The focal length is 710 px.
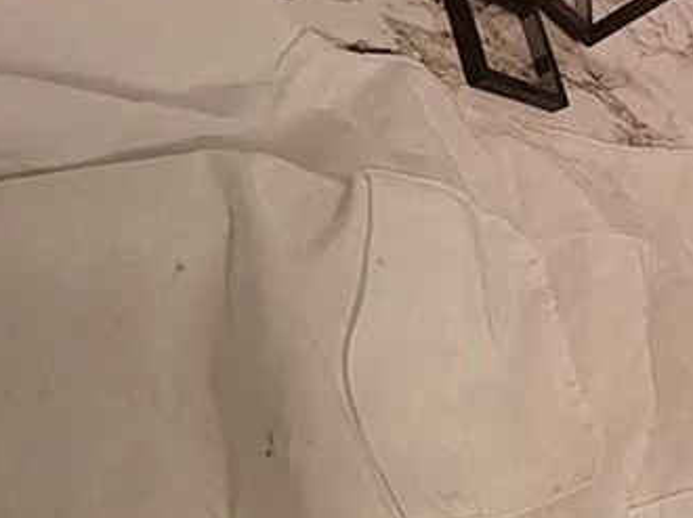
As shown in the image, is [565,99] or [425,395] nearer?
[425,395]

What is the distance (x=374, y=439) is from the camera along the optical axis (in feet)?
0.618

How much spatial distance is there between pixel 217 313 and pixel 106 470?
49 mm

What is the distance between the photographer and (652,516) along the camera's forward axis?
1.045 feet

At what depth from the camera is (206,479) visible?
0.169 metres

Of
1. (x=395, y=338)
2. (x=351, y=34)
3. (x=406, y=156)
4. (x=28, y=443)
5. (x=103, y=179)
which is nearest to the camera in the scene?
(x=28, y=443)

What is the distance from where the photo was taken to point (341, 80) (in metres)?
0.275

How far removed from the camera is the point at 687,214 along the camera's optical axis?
1.435 ft

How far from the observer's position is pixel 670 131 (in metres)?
0.469

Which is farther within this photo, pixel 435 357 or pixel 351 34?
pixel 351 34

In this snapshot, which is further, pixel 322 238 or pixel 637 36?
pixel 637 36

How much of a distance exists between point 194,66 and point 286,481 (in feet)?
0.496

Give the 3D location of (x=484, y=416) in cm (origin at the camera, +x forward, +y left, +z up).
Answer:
(22.9, -4.6, -5.1)

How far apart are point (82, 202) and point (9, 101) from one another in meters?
0.036

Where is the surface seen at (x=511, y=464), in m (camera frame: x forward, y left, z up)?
(0.226, -0.056, -0.067)

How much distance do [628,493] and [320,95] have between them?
0.627 feet

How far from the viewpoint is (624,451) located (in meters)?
0.255

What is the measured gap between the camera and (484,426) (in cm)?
22.7

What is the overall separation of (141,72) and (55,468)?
13.5 cm

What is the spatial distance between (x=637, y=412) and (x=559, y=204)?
0.093m

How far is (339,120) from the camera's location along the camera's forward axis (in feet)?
0.891

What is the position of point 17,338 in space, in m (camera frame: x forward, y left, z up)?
(0.156, 0.078, -0.018)

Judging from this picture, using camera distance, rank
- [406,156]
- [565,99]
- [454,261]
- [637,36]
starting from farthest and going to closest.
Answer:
[637,36] > [565,99] > [406,156] > [454,261]
